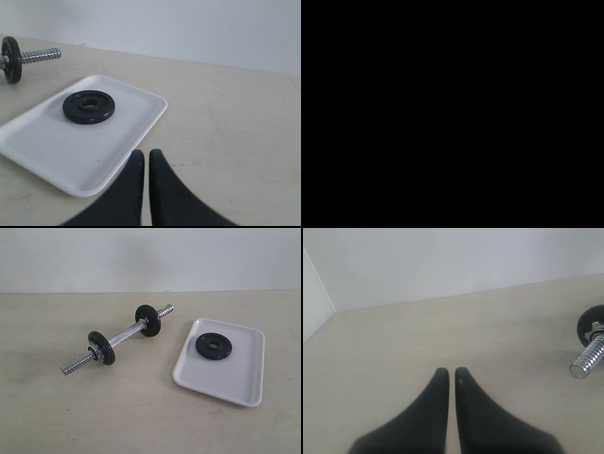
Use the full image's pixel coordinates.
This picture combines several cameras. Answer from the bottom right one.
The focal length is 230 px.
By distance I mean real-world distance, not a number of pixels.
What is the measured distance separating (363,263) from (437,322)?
0.255 m

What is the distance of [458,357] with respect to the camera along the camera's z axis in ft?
1.357

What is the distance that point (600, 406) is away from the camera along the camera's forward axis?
0.295 m

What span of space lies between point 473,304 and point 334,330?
36.0 centimetres

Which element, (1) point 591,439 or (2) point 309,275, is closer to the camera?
(1) point 591,439

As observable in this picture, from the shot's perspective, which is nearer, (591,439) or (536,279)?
(591,439)

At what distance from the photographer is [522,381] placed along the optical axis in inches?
13.71

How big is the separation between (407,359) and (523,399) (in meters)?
0.220

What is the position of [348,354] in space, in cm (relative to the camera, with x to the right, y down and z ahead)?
(-21.5, 5.0, 48.4)

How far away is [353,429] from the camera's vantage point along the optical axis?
326mm

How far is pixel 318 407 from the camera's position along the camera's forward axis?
1.227ft

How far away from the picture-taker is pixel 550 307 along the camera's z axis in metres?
0.519

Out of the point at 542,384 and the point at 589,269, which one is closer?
the point at 542,384

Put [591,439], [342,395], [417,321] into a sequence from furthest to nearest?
[417,321] > [342,395] > [591,439]

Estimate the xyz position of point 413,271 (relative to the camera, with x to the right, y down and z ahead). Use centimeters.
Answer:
(-10.2, -15.3, 60.6)

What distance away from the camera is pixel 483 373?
371mm

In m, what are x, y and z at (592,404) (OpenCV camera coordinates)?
(0.182, 0.096, 0.304)

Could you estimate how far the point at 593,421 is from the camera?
0.285 metres

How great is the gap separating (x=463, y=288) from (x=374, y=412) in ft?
1.291

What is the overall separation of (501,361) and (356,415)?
240 mm

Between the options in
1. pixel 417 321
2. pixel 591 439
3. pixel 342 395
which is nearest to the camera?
pixel 591 439

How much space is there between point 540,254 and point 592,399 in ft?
1.258

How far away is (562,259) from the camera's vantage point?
580 mm
